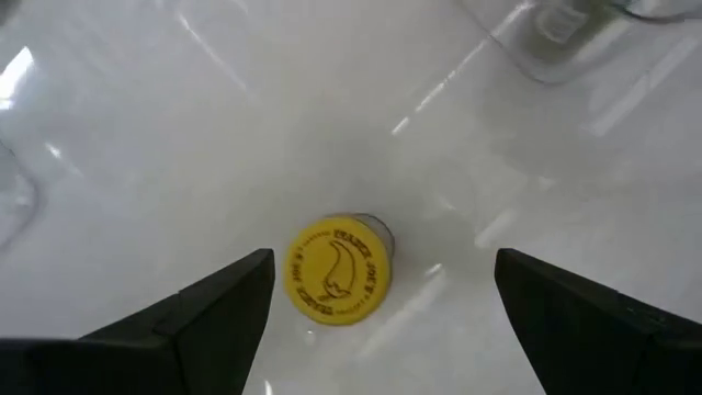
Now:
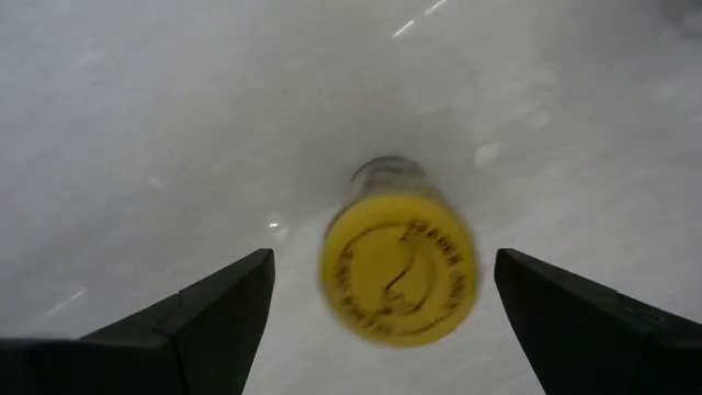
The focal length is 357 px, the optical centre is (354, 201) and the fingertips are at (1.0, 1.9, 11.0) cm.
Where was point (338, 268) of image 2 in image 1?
[293, 265]
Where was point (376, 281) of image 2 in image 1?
[317, 275]
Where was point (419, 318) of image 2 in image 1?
[349, 300]
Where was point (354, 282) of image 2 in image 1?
[304, 276]
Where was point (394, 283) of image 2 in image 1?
[330, 275]
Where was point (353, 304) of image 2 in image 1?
[305, 292]
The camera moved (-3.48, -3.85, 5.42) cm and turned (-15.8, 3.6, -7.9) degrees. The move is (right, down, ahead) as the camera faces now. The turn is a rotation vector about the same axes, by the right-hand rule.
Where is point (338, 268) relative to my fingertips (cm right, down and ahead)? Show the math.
Same point in image 1: (293, 265)
Lens distortion: small
Corrected for the turn = (293, 265) rotated by (15.8, -3.6, 7.9) degrees = (269, 156)
Shift in y = 156 − 268 = -112 px
Pixels from centre = 156 − 201 = -45 px
Depth = (focal length × move down − pixels from centre × move ahead) / shift = (357 × (-3.85) − (-45) × 5.42) / (-112) = (-1374.45 − (-243.9)) / (-112) = -1130.55 / (-112) = 10.1 cm
Right of the camera = (x − centre x) × depth / focal length = (338 − 354) × 10.1 / 357 = -0.5 cm
Down from the camera = (y − centre y) × depth / focal length = (268 − 201) × 10.1 / 357 = 1.9 cm
Offset = (right, down, depth) − fingertips = (-0.5, 1.9, 10.1) − (1.0, 1.9, 11.0) = (-1.5, 0.0, -0.9) cm
Between the fingers? yes
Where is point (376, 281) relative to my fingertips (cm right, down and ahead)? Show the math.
Same point in image 1: (317, 275)
Lens distortion: small
Corrected for the turn = (317, 275) rotated by (15.8, -3.6, 7.9) degrees = (292, 169)
Shift in y = 169 − 281 = -112 px
Pixels from centre = 169 − 201 = -32 px
Depth = (focal length × move down − pixels from centre × move ahead) / shift = (357 × (-3.85) − (-32) × 5.42) / (-112) = (-1374.45 − (-173.44)) / (-112) = -1201.01 / (-112) = 10.7 cm
Right of the camera = (x − centre x) × depth / focal length = (376 − 354) × 10.7 / 357 = 0.7 cm
Down from the camera = (y − centre y) × depth / focal length = (281 − 201) × 10.7 / 357 = 2.4 cm
Offset = (right, down, depth) − fingertips = (0.7, 2.4, 10.7) − (1.0, 1.9, 11.0) = (-0.3, 0.5, -0.3) cm
Between the fingers? yes
